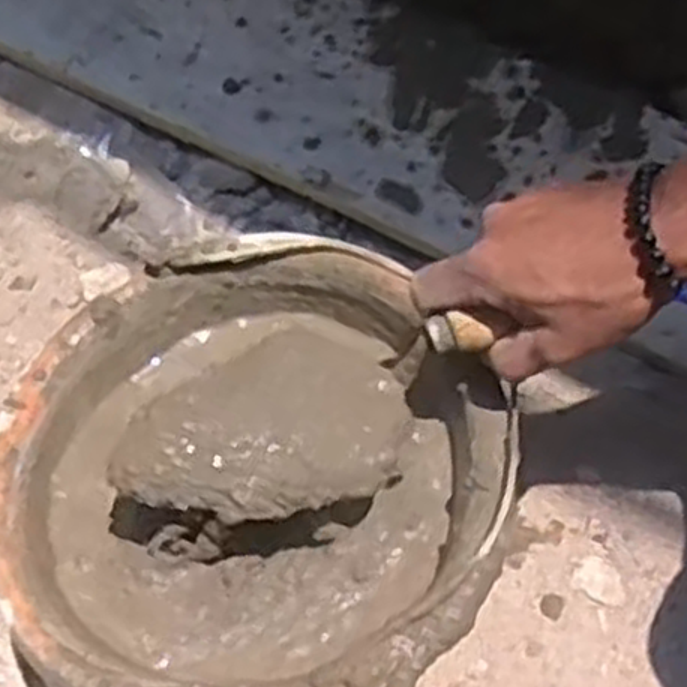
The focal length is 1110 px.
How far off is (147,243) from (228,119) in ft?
0.37

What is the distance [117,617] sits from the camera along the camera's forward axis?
52.9 cm

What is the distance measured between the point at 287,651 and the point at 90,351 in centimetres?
18.4

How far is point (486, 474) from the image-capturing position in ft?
1.69

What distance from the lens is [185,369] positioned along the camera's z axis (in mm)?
603

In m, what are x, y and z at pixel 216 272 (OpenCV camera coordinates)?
(-0.067, -0.038, 0.593)

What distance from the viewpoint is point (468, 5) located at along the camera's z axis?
32.83 inches

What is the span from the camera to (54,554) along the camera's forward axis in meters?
0.55

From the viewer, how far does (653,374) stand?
71.1 centimetres

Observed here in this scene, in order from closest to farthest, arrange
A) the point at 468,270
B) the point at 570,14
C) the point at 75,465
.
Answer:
1. the point at 468,270
2. the point at 75,465
3. the point at 570,14

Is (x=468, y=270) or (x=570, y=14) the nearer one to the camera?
(x=468, y=270)

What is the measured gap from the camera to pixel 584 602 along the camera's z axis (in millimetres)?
646

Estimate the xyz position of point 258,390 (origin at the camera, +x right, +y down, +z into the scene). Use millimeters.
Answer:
(-39, 22, 515)

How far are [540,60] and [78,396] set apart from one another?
444 mm

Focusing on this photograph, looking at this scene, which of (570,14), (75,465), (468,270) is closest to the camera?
(468,270)

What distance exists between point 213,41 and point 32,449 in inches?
17.01

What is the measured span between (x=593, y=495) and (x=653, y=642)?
9.4 centimetres

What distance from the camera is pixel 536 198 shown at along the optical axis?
486mm

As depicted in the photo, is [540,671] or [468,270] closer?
[468,270]

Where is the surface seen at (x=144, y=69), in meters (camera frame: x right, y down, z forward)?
(-0.155, -0.214, 0.871)

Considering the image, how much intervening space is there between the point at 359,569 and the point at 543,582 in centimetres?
16.4

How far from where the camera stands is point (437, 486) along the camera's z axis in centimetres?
55.9

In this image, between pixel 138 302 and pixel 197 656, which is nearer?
pixel 197 656
